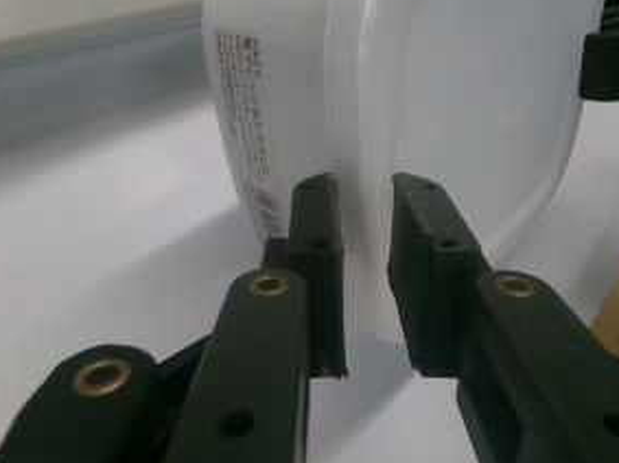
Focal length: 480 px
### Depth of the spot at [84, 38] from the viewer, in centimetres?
20.7 centimetres

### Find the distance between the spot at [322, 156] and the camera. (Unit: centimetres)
12.4 centimetres

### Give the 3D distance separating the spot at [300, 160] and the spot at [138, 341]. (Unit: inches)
3.3 inches

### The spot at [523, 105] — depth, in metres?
0.171 metres

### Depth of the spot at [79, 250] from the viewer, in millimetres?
171 millimetres

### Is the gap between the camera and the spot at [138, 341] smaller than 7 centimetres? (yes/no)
no

